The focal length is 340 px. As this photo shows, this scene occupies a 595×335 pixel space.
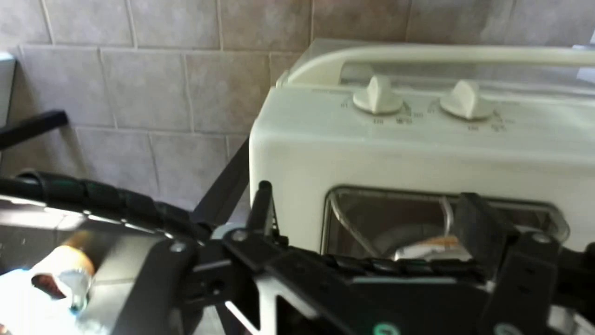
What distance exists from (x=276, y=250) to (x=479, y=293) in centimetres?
5.7

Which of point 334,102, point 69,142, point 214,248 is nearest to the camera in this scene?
point 214,248

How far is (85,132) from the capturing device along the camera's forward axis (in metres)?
0.895

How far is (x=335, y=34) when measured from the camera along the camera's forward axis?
726mm

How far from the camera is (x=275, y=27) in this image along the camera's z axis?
2.405ft

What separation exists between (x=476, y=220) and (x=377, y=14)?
26.03 inches

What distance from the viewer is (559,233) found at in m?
0.299

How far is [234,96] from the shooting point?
0.808 m

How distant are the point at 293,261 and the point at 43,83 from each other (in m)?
1.017

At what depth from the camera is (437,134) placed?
0.312 m

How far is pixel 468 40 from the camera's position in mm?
701

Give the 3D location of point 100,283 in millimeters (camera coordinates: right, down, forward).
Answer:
(-390, 224, 668)

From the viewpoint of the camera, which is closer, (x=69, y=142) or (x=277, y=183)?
(x=277, y=183)

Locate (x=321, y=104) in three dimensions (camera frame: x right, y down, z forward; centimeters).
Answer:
(2.3, -6.7, 35.7)

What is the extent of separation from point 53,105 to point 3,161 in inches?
10.46

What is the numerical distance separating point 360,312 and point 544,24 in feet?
2.712

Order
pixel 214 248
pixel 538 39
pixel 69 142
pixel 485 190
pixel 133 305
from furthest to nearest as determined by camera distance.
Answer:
1. pixel 69 142
2. pixel 538 39
3. pixel 485 190
4. pixel 214 248
5. pixel 133 305

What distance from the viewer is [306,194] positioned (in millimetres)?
325

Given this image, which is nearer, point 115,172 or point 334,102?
point 334,102

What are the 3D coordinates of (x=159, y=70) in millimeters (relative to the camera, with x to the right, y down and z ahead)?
(-331, -231, 803)

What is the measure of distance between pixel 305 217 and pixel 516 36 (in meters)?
0.640

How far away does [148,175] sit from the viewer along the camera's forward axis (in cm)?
92.9

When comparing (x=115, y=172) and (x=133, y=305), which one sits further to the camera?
(x=115, y=172)
